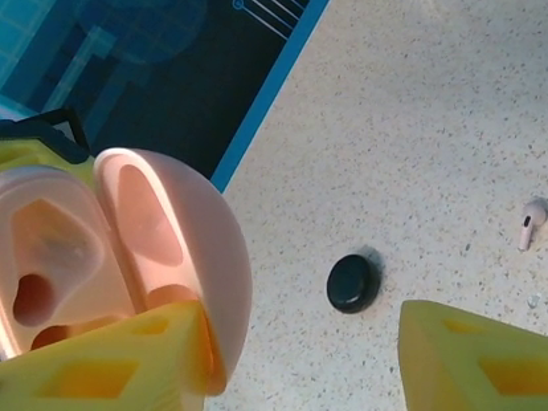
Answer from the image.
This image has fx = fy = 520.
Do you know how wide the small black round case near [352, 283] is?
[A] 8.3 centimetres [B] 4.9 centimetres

[B] 4.9 centimetres

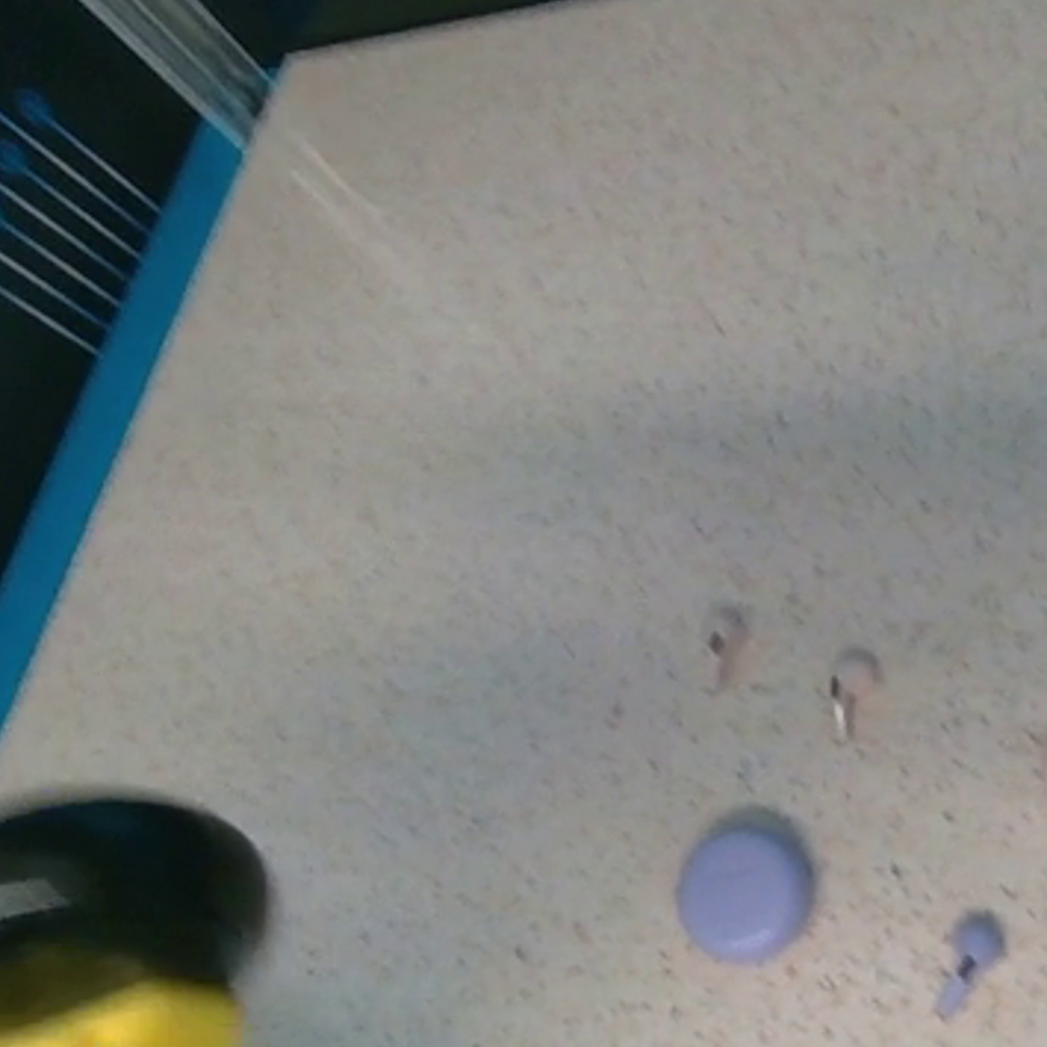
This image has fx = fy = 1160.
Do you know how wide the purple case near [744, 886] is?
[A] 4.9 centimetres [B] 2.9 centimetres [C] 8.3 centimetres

[A] 4.9 centimetres

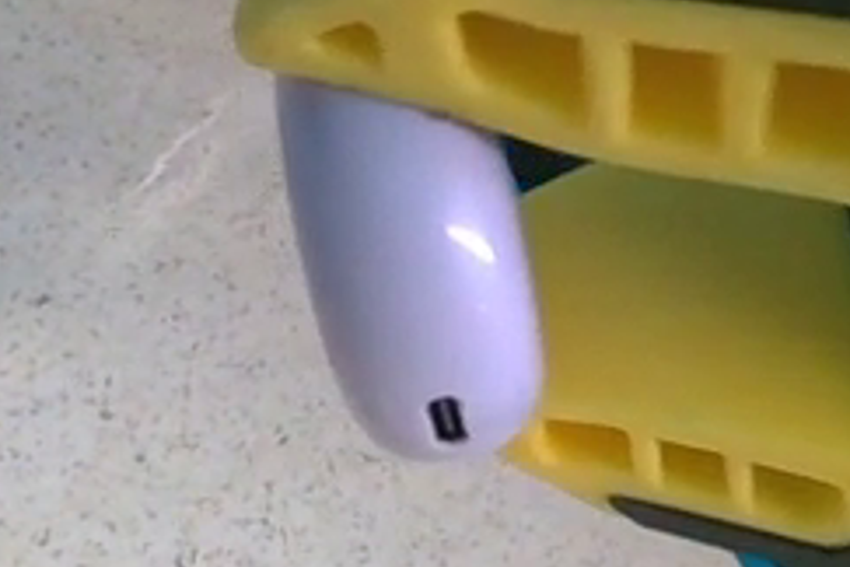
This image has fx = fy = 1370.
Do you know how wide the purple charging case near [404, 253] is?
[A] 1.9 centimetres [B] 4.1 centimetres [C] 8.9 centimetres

[A] 1.9 centimetres

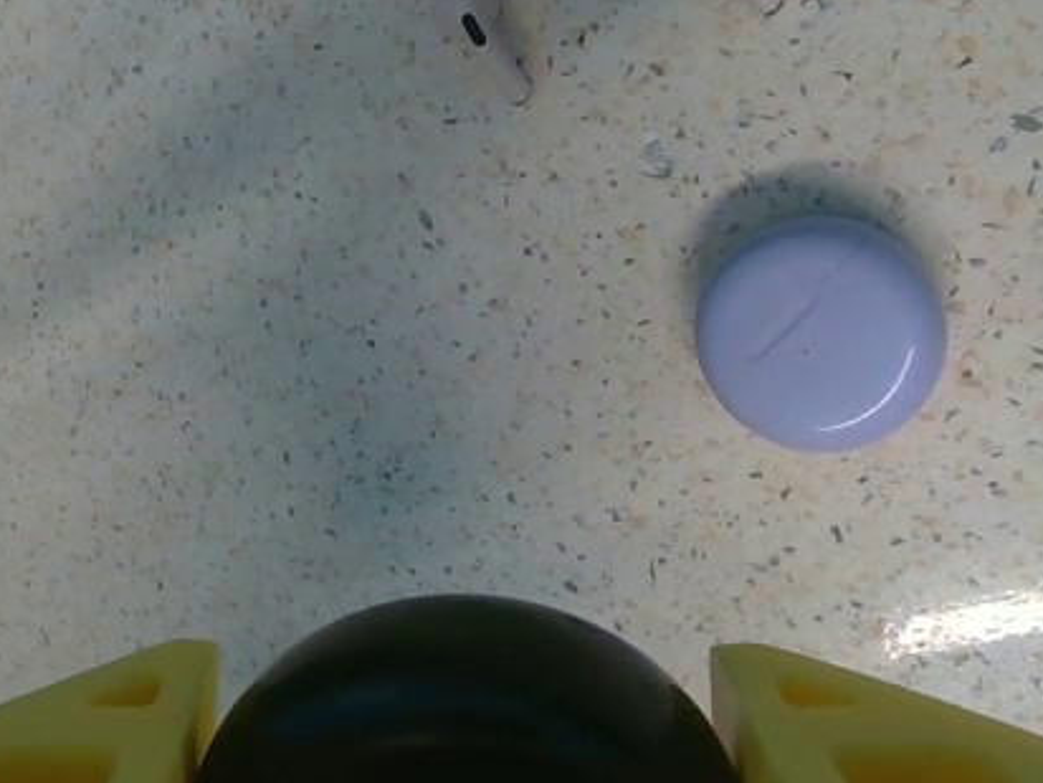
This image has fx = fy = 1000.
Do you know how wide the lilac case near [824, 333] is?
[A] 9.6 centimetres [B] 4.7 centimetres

[B] 4.7 centimetres

